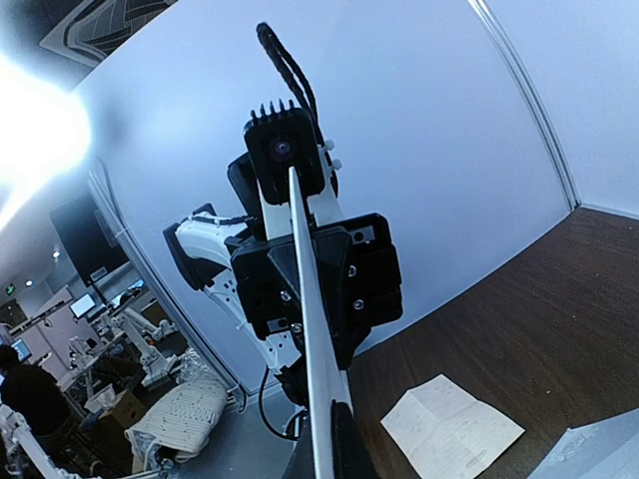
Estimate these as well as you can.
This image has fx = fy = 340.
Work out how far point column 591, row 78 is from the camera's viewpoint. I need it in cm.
approximately 47.6 cm
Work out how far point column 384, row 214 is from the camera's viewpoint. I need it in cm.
approximately 72.9 cm
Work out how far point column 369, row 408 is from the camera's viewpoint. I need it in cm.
approximately 55.2 cm
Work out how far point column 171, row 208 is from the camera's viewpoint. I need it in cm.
approximately 70.3 cm
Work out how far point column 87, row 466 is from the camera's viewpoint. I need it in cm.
approximately 178.0 cm
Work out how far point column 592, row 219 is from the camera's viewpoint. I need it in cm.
approximately 61.1 cm
